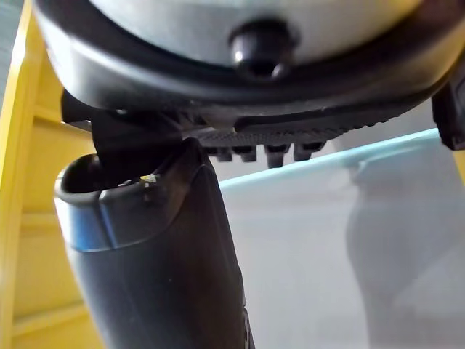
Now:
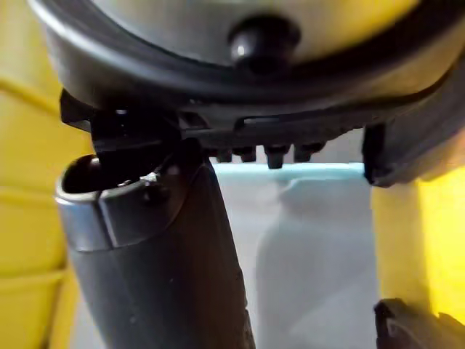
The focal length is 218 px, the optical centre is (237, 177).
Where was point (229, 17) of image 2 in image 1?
moved
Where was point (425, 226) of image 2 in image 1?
out of view
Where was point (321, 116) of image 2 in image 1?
on the gripper
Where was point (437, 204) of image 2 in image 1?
out of view
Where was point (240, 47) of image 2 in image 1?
moved
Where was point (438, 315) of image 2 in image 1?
out of view
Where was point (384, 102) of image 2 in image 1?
on the gripper
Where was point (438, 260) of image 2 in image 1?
out of view
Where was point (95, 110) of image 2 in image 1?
on the gripper
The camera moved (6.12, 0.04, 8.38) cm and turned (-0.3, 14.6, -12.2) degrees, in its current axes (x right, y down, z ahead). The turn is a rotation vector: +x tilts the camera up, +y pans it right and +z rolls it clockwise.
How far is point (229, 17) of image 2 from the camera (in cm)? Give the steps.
Same point in image 1: it moved, so can't triangulate
Estimated depth ≈ 4.8 cm
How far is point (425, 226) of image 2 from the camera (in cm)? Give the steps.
Same point in image 1: out of view, so can't triangulate
Estimated depth ≈ 8.8 cm
